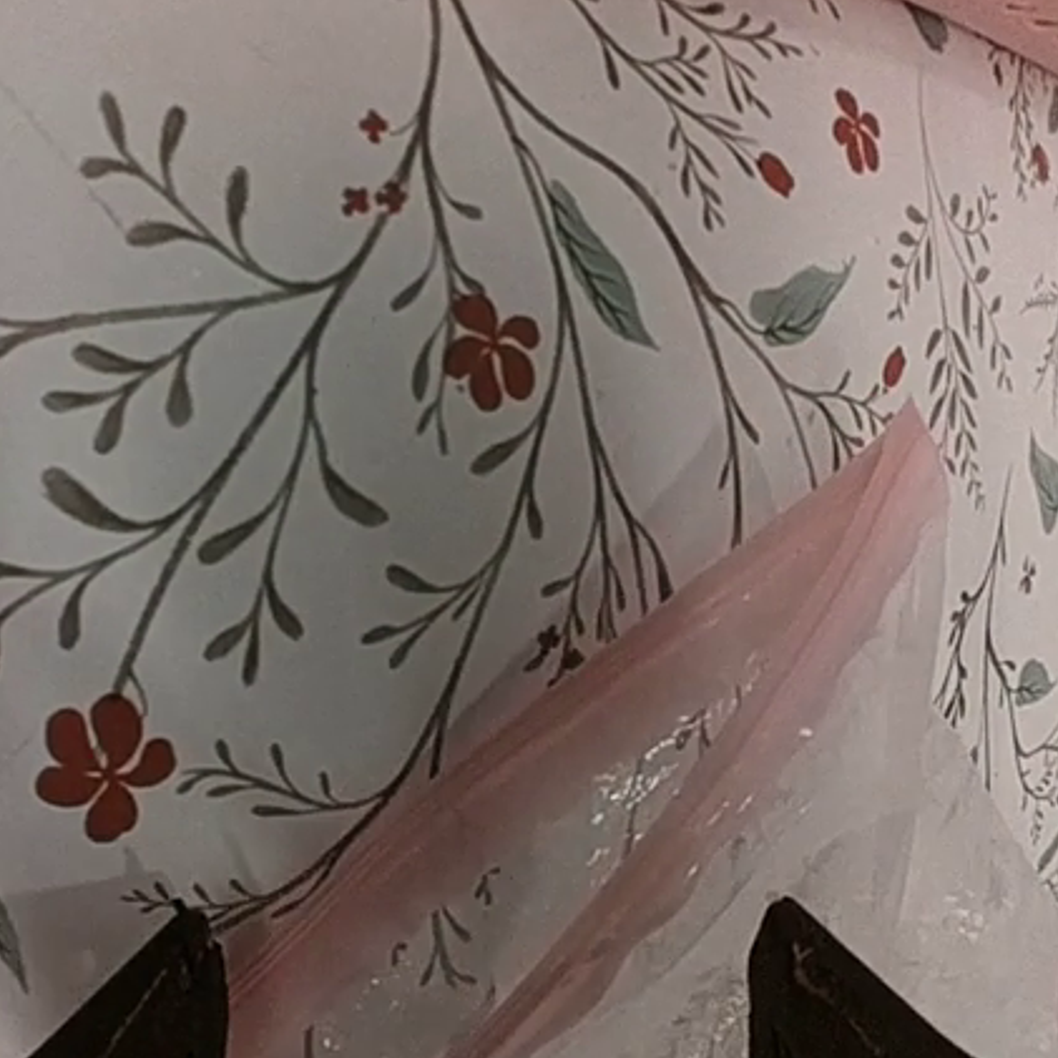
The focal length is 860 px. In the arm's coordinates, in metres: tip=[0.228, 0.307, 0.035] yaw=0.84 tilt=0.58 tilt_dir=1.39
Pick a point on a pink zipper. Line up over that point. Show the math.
Pink zipper: at (772, 606)
Going straight down, the gripper lands at: (394, 855)
Gap right in the picture ≈ 0.074 m
Gap up in the picture ≈ 0.026 m
Picture right, in the arm's axes = (cos(yaw), sin(yaw)) = (cos(0.84), sin(0.84)) = (0.667, 0.745)
Picture up, in the arm's axes = (-sin(yaw), cos(yaw)) = (-0.745, 0.667)
Move = gap right * picture right + gap up * picture up = 0.074 * (0.667, 0.745) + 0.026 * (-0.745, 0.667) = (0.030, 0.072) m
New position = tip + move = (0.228, 0.307) + (0.030, 0.072) = (0.258, 0.379) m
Length of the move = sqrt(0.030^2 + 0.072^2) = 0.078 m
Lined up before moving (within 0.02 m)? 0.078 >= 0.02, so no
